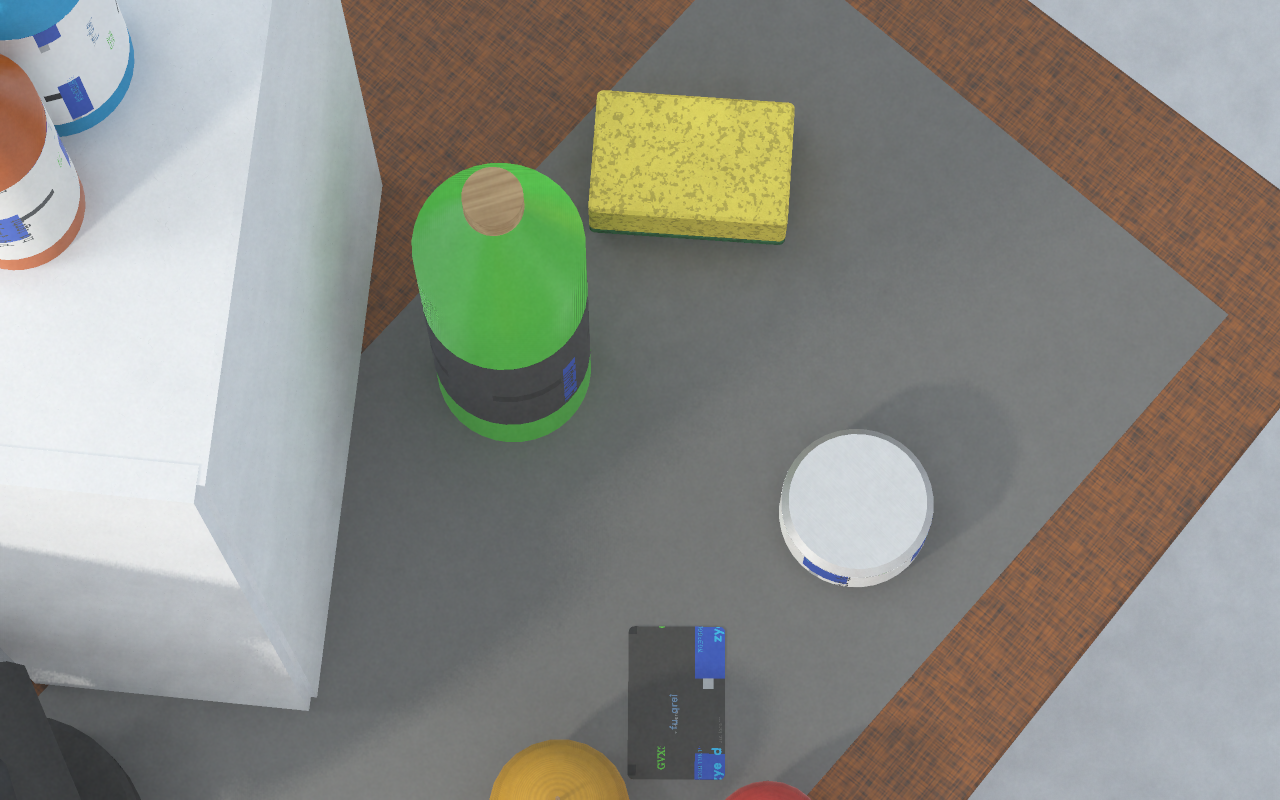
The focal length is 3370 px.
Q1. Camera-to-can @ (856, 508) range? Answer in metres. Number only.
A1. 1.87

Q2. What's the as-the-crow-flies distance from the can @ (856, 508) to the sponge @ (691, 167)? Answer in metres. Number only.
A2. 0.22

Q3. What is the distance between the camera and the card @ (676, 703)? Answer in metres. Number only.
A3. 1.87

